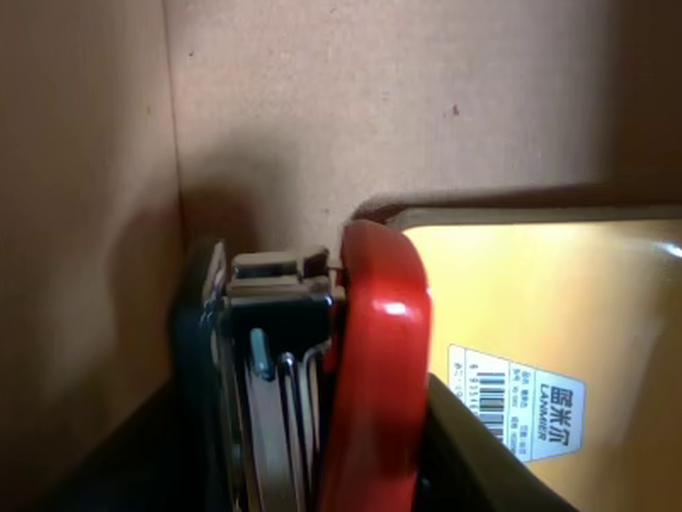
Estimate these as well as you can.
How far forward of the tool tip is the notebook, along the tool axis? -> 0.9 cm
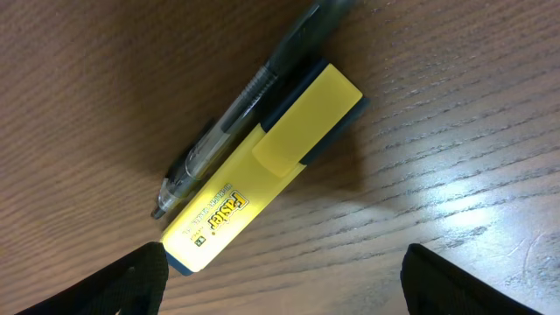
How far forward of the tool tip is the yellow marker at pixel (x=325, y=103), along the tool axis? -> 2.3 cm
